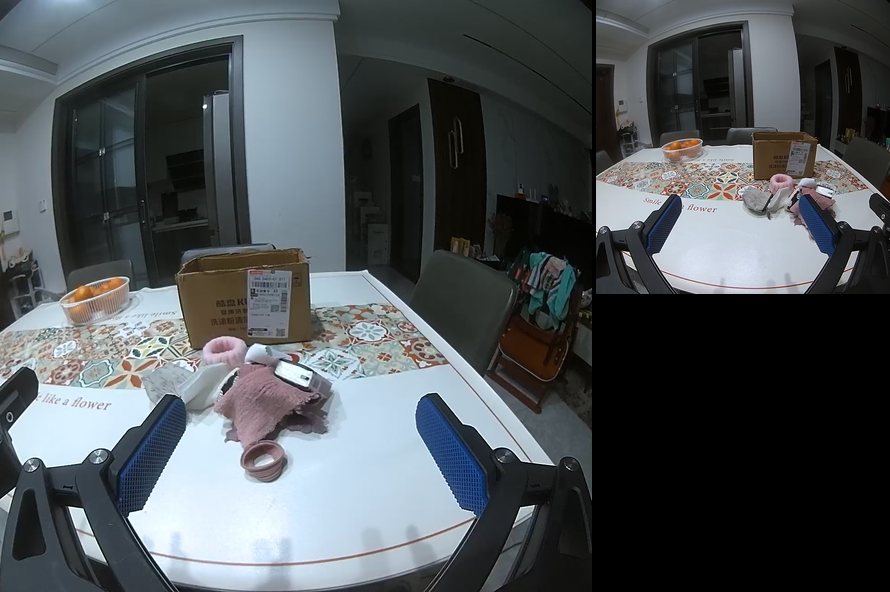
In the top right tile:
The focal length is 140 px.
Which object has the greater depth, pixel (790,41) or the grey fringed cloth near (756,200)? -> pixel (790,41)
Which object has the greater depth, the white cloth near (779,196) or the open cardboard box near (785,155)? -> the open cardboard box
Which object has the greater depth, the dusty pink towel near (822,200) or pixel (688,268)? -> the dusty pink towel near (822,200)
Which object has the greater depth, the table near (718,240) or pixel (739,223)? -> pixel (739,223)
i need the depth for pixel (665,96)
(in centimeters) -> Estimated at 179.1 centimeters.
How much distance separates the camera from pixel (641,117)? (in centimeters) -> It's about 177.9 centimeters away.
